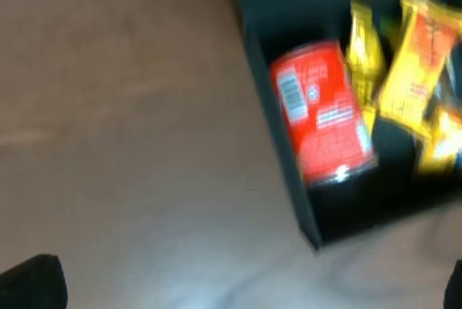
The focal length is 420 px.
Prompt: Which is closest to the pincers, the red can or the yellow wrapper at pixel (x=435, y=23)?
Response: The red can

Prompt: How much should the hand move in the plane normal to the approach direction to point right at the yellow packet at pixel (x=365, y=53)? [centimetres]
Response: Right 9.6 centimetres, then down 2.5 centimetres

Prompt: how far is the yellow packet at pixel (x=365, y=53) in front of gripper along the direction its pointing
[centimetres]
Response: 27.8 centimetres

